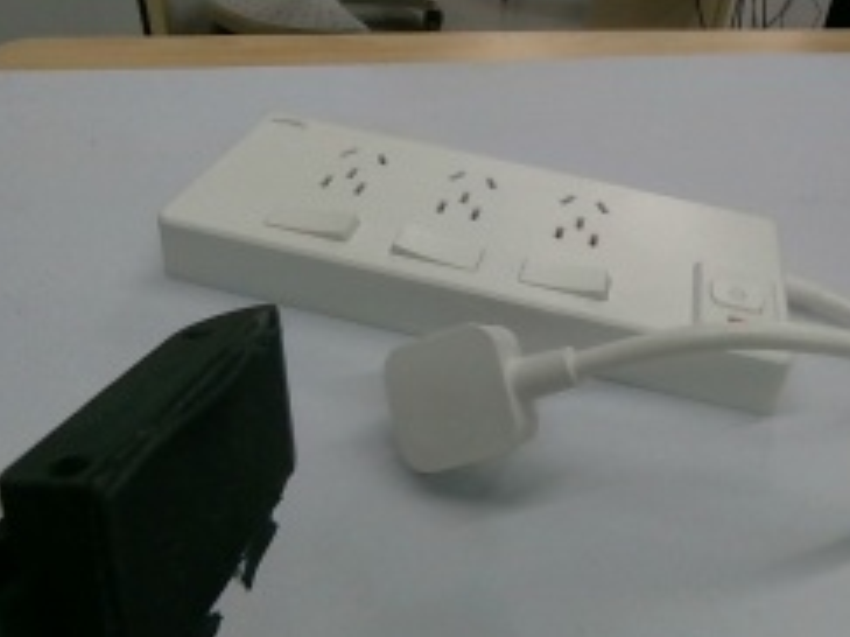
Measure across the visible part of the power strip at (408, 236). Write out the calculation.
Real span ≈ 21.0 cm
Opposite edges: (188, 190), (784, 315)
Span in pixels = √((784 - 188)² + (315 - 190)²) = 609 px
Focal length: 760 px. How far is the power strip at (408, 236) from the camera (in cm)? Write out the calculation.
Distance = focal length × real span / span in pixels = 760 × 21.0 / 609 = 26.2 cm
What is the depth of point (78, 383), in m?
0.22
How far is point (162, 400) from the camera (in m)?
0.07
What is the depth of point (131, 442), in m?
0.06
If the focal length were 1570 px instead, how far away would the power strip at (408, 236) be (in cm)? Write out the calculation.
Distance = focal length × real span / span in pixels = 1570 × 21.0 / 609 = 54.1 cm
